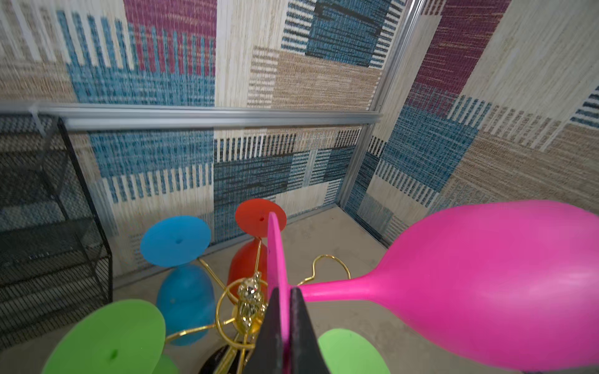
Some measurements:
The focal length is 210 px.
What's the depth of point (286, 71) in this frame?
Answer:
49.8 centimeters.
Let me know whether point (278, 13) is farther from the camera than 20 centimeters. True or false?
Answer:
True.
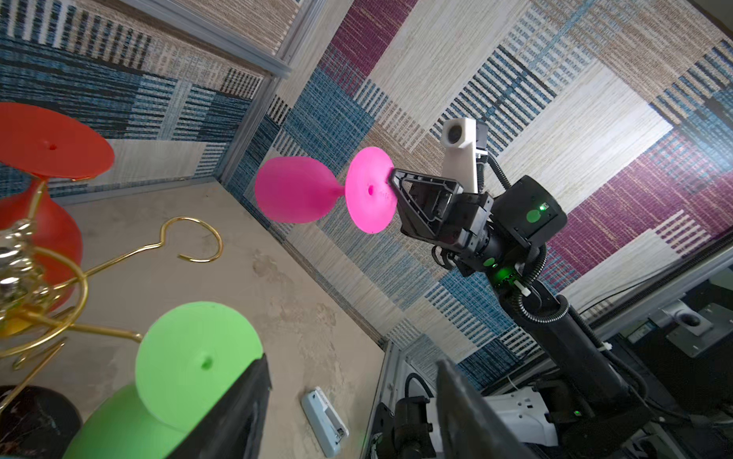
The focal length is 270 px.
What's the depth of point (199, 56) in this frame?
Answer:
52.4 centimeters.
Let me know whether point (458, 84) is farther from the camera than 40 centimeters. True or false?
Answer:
True.
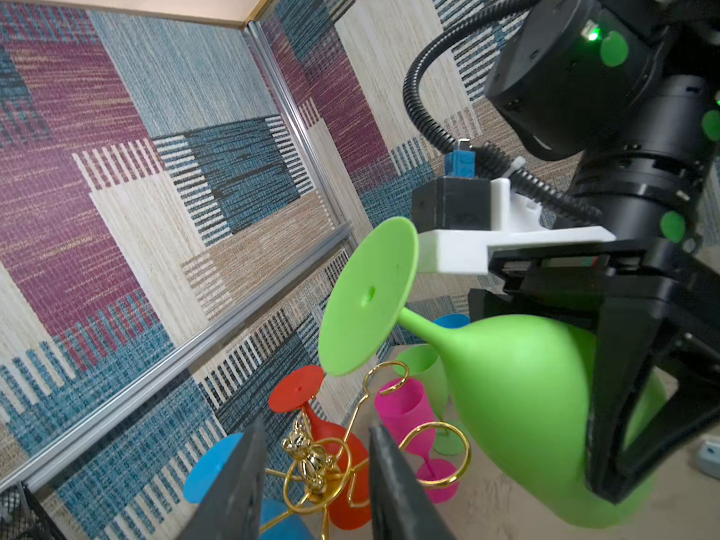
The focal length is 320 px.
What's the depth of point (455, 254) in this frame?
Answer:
15.6 centimeters.
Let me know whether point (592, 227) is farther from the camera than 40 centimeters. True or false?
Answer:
False.
